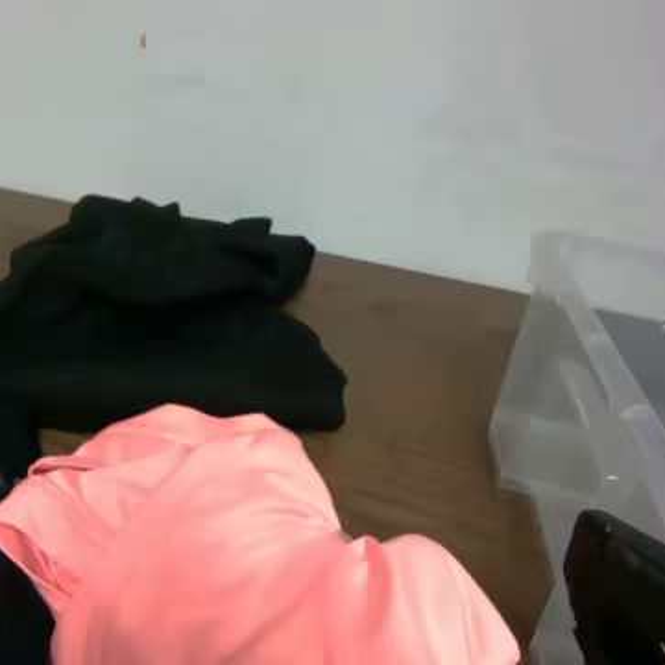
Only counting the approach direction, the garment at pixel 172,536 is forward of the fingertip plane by 11cm.
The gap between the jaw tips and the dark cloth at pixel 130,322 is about 29cm.
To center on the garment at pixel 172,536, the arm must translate left.
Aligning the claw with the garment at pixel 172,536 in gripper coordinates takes 4cm to the left and 11cm down.
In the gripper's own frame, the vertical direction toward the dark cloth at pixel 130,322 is down.
